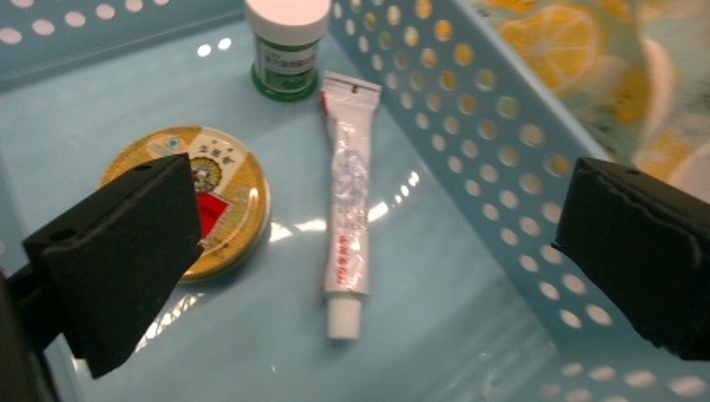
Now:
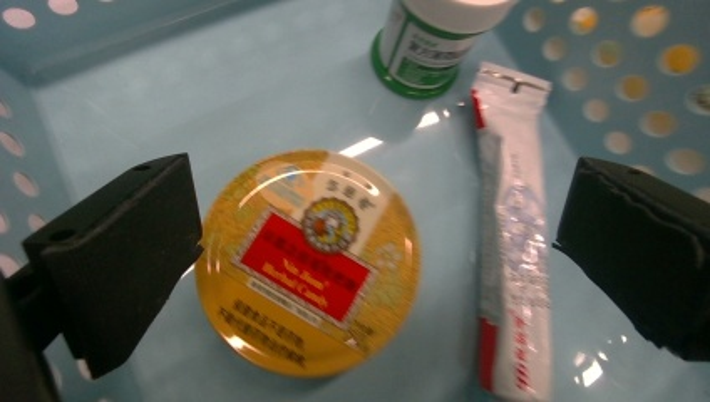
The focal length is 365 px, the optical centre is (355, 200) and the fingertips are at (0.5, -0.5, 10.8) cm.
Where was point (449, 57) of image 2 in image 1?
[295, 66]
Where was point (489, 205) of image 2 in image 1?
[331, 167]
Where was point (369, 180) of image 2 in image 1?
[231, 144]
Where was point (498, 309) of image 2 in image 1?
[328, 231]
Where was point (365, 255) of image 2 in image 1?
[225, 194]
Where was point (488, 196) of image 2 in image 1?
[329, 161]
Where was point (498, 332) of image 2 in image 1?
[328, 247]
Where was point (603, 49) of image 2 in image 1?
[399, 57]
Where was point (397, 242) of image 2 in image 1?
[249, 185]
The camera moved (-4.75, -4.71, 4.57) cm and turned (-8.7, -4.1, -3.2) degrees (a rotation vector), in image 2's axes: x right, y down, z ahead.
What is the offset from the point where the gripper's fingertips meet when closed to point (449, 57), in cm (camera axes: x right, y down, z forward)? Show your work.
Match in image 1: (295, 66)
Lens distortion: small
Without the rotation = (295, 66) rotated by (8.7, 4.1, 3.2) degrees = (328, -2)
Parallax in x = 328 - 449 = -121 px
Pixels from centre = 328 - 355 = -27 px
Depth = (focal length * move right - pixels from centre * move ahead) / parallax = (365 * (-4.75) - (-27) * 4.57) / (-121) = (-1733.75 - (-123.39)) / (-121) = -1610.36 / (-121) = 13.3 cm
Right of the camera = (x - centre x) * depth / focal length = (449 - 355) * 13.3 / 365 = 3.4 cm
Down from the camera = (y - centre y) * depth / focal length = (57 - 200) * 13.3 / 365 = -5.2 cm
From the fingertips = (right, down, depth) - fingertips = (3.4, -5.2, 13.3) - (0.5, -0.5, 10.8) = (2.9, -4.7, 2.5) cm
Would closing now pinch that exact spot? no
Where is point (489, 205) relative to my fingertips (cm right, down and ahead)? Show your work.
Match in image 1: (331, 167)
Lens distortion: small
Without the rotation = (331, 167) rotated by (8.7, 4.1, 3.2) degrees = (360, 109)
Parallax in x = 360 - 489 = -129 px
Pixels from centre = 360 - 355 = 5 px
Depth = (focal length * move right - pixels from centre * move ahead) / parallax = (365 * (-4.75) - 5 * 4.57) / (-129) = (-1733.75 - 22.85) / (-129) = -1756.6 / (-129) = 13.6 cm
Right of the camera = (x - centre x) * depth / focal length = (489 - 355) * 13.6 / 365 = 5.0 cm
Down from the camera = (y - centre y) * depth / focal length = (205 - 200) * 13.6 / 365 = 0.2 cm
From the fingertips = (right, down, depth) - fingertips = (5.0, 0.2, 13.6) - (0.5, -0.5, 10.8) = (4.5, 0.7, 2.8) cm
Would closing now pinch that exact spot? no
